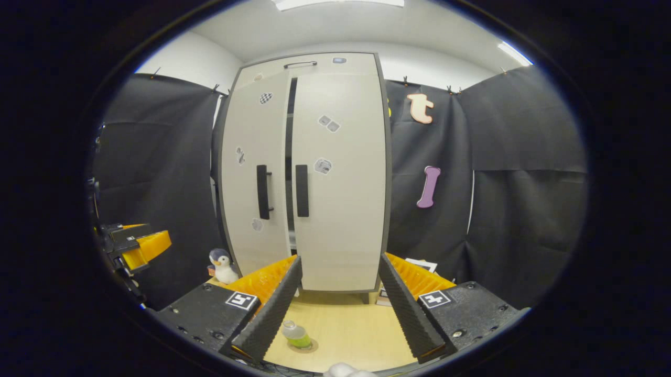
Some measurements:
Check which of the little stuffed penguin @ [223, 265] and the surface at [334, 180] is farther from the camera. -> The little stuffed penguin @ [223, 265].
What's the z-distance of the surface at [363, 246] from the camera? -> 457 mm.
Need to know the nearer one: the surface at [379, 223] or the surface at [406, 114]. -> The surface at [379, 223].
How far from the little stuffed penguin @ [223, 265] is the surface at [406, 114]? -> 1426 mm.
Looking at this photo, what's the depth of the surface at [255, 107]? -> 394 mm.
